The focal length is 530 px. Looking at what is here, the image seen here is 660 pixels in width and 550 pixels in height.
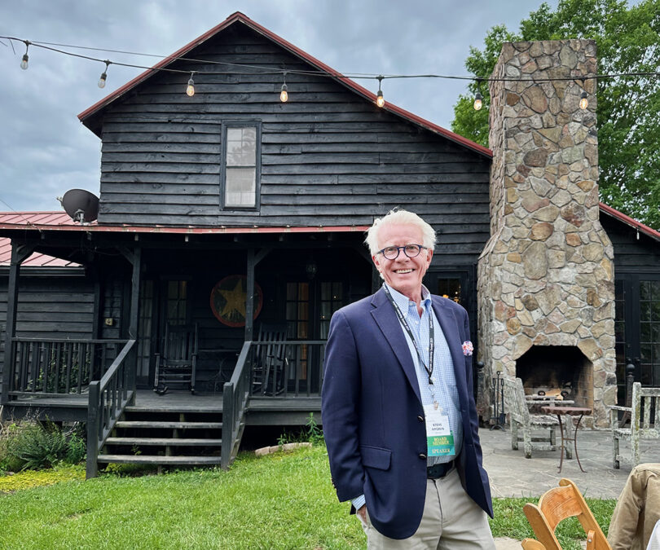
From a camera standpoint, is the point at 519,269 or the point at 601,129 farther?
the point at 601,129

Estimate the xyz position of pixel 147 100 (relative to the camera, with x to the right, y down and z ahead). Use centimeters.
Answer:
(-337, -322, 971)

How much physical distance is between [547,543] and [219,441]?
5.61m

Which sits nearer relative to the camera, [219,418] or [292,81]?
[219,418]

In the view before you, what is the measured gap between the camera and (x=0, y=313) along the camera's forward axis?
10.9 m

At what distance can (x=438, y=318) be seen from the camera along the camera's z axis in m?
2.11

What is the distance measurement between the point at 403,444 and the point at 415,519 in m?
0.24

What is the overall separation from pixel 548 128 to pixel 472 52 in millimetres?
10954

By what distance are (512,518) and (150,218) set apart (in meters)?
7.76

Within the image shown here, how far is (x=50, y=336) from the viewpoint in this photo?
34.3 feet

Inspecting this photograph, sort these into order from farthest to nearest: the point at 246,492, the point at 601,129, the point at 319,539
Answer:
the point at 601,129 → the point at 246,492 → the point at 319,539

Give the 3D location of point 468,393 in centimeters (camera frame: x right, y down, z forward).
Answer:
(52, 44, 197)

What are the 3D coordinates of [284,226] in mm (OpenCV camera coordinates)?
(-726, -772, 8430)

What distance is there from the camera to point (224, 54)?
32.1 feet

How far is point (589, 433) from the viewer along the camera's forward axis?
769cm

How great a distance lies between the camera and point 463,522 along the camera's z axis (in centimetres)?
188

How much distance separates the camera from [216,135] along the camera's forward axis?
31.5 feet

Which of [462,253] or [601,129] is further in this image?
[601,129]

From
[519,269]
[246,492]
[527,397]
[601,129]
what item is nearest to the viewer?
[246,492]

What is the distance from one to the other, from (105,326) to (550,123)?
8.72 m

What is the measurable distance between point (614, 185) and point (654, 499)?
1578 cm

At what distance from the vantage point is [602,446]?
6648 millimetres

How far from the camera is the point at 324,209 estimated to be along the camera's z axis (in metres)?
9.48
